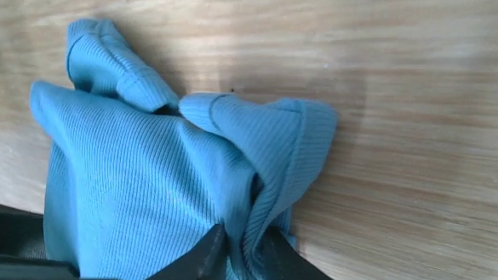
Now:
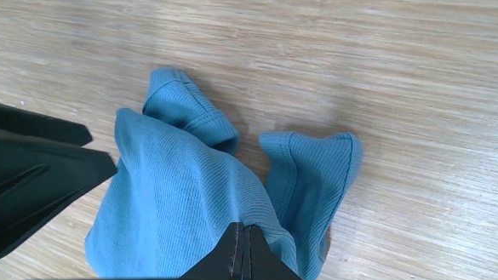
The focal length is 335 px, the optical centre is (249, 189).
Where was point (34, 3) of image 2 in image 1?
[28, 142]
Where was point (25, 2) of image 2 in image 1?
[24, 141]
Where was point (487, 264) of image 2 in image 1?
out of view
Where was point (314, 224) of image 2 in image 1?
moved
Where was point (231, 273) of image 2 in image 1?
on the gripper
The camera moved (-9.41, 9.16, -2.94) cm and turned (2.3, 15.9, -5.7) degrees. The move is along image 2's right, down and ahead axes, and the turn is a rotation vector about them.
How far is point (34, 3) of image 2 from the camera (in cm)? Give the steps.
Same point in image 1: (28, 142)
Lens distortion: small
Corrected for the turn = (28, 142) rotated by (-2.3, -15.9, 5.7) degrees = (-130, 112)
Shift in x = -130 − 34 = -164 px
Pixels from centre = -130 − 249 = -379 px
Depth = (focal length × move right − pixels from centre × move ahead) ÷ shift = (335 × (-9.41) − (-379) × (-2.94)) ÷ (-164) = (-3152.35 − 1114.26) ÷ (-164) = -4266.61 ÷ (-164) = 26.0 cm
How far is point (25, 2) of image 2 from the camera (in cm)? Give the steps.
Same point in image 1: (24, 141)
Lens distortion: small
Corrected for the turn = (24, 141) rotated by (-2.3, -15.9, 5.7) degrees = (-137, 110)
Shift in x = -137 − 25 = -162 px
Pixels from centre = -137 − 249 = -386 px
Depth = (focal length × move right − pixels from centre × move ahead) ÷ shift = (335 × (-9.41) − (-386) × (-2.94)) ÷ (-162) = (-3152.35 − 1134.84) ÷ (-162) = -4287.19 ÷ (-162) = 26.5 cm
